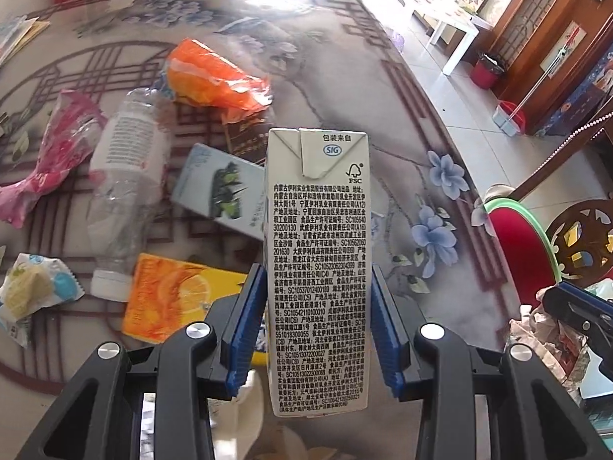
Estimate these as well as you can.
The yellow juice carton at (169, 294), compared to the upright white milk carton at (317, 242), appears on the left side in the image.
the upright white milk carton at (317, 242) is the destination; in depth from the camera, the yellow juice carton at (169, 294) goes closer
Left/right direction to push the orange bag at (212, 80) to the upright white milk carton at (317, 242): right.
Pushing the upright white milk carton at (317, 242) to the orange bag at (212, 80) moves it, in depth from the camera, farther
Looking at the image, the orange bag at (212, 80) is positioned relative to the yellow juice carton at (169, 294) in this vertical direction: up.
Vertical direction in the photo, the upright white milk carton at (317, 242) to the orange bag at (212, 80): up.
